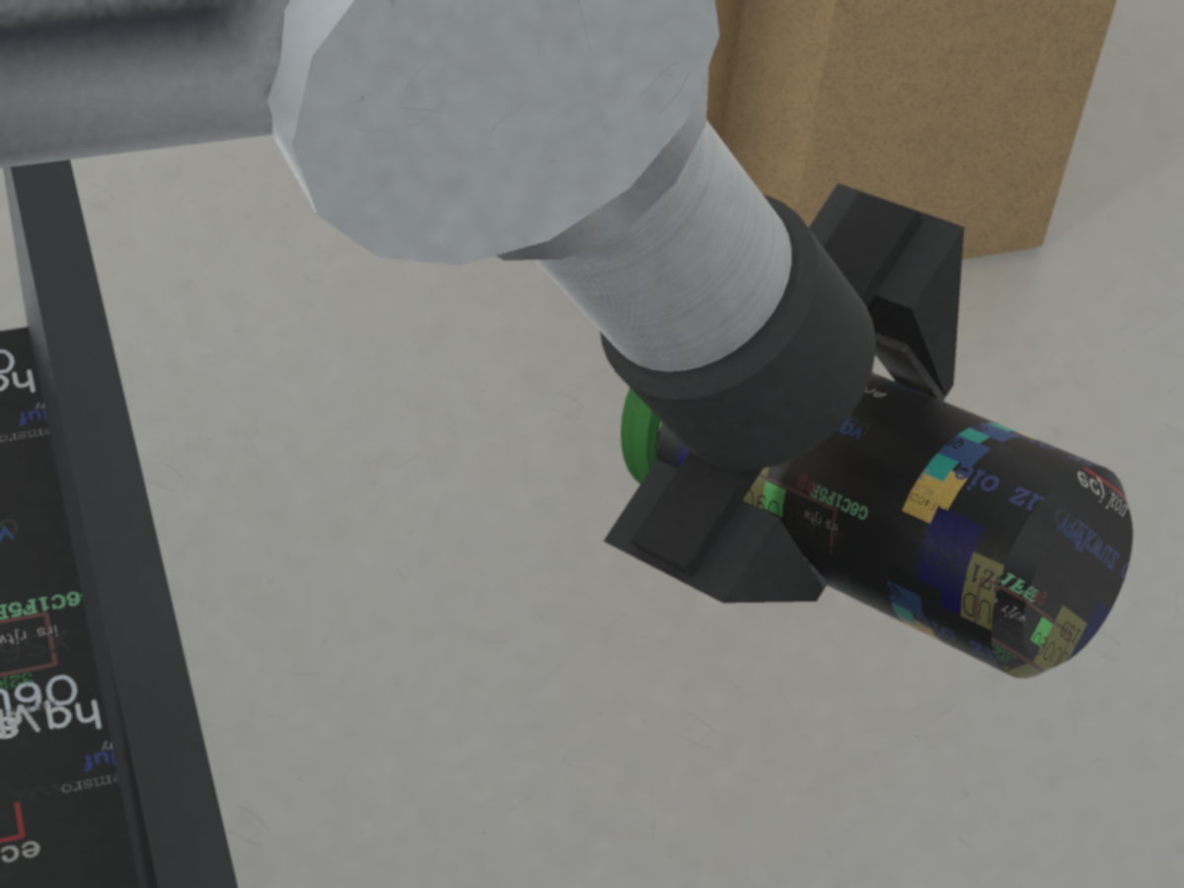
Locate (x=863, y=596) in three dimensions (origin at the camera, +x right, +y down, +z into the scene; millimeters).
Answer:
(77, 43, 651)

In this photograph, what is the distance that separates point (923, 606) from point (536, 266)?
151.3 centimetres

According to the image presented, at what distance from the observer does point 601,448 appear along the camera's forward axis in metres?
1.98

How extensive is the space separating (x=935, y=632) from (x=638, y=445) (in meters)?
0.11

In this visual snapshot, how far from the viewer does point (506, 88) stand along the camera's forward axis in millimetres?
451

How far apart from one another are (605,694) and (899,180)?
0.57 m

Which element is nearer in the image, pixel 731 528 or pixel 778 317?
pixel 778 317

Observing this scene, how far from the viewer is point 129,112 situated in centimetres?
42.9

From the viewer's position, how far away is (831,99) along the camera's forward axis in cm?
195.6

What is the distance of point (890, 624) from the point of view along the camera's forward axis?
6.151ft

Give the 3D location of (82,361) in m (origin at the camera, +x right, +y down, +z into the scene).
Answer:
(-0.160, -0.026, 0.720)

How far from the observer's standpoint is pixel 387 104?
1.443 feet

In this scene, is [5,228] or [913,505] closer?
[913,505]

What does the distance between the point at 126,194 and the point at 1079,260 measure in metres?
0.90

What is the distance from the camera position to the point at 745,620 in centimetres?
186.6

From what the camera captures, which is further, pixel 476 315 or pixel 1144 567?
pixel 476 315

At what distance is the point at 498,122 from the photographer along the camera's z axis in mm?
457
